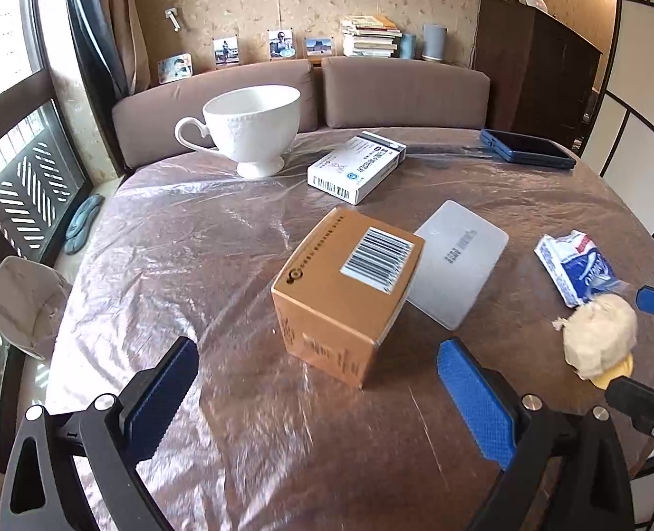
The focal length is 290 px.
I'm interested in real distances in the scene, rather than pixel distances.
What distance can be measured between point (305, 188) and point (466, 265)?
5.87 inches

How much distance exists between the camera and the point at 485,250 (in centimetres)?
16.9

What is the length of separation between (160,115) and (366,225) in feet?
4.337

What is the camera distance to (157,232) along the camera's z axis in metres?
0.214

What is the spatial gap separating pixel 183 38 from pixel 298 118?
141.9 cm

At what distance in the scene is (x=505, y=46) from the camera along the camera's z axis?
1044 millimetres

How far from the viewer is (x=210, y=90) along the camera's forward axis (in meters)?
1.011

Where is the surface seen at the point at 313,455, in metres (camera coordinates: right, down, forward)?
(-0.006, 0.088, 0.116)

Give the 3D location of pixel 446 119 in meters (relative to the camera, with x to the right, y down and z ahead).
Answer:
(0.636, -0.768, 1.318)

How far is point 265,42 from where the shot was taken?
3.727 ft

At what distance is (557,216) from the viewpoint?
0.235 m

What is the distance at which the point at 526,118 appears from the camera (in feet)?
4.010

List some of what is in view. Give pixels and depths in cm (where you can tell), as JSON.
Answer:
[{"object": "white medicine box", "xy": [357, 171], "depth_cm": 23.5}, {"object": "white cup", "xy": [250, 128], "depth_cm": 20.2}, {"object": "tissue pack", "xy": [573, 268]}, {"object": "wad", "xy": [599, 335]}, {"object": "table", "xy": [224, 261], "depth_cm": 19.3}, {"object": "brown cardboard box", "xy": [347, 292], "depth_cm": 10.8}]

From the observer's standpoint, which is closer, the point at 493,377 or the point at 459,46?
the point at 493,377

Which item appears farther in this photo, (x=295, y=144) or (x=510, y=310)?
(x=295, y=144)

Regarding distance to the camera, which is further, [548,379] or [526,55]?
[526,55]

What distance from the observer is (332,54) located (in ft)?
4.012

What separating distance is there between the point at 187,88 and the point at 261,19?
0.544 metres
